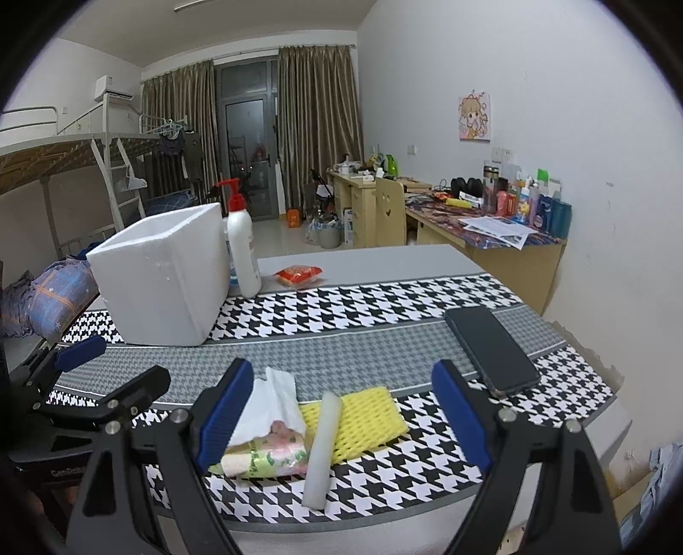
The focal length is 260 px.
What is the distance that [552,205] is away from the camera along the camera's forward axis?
0.752 meters

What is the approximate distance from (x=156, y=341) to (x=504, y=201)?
1249mm

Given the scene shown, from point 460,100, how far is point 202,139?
3.351 m

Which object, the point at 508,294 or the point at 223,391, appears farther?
the point at 508,294

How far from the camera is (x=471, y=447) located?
69mm

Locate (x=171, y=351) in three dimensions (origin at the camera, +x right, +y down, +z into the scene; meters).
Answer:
(-0.241, 0.086, 0.305)

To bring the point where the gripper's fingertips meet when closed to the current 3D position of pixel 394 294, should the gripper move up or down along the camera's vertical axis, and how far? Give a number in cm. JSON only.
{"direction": "up", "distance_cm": 3.1}

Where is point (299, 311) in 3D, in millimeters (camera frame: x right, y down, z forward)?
(-65, 31, 392)

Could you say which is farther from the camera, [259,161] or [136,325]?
[259,161]

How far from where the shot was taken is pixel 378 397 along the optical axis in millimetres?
232

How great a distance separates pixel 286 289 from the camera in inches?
17.75

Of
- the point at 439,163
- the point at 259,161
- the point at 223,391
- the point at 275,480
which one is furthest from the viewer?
the point at 259,161

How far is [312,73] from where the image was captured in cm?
274.2

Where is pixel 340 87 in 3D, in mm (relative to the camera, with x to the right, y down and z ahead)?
(-20, -2913, 2918)

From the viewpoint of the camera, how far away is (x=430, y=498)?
150 mm

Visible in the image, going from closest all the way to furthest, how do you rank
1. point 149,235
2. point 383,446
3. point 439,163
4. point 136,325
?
point 383,446
point 136,325
point 149,235
point 439,163

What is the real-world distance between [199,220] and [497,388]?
42.3 centimetres

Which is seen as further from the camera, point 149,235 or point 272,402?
point 149,235

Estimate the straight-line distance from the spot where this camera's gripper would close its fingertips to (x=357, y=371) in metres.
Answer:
0.164

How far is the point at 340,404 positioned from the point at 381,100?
3171 mm

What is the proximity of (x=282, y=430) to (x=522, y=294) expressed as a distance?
994 millimetres

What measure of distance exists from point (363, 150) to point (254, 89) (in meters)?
1.916

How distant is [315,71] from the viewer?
2.730 m

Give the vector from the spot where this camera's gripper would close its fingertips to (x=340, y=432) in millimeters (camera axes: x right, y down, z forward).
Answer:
(-2, 86, 75)

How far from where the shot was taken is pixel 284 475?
16.2 cm

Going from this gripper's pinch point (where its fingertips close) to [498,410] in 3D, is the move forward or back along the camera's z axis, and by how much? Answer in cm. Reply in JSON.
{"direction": "back", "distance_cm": 5.6}

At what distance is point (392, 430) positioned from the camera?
19.7 cm
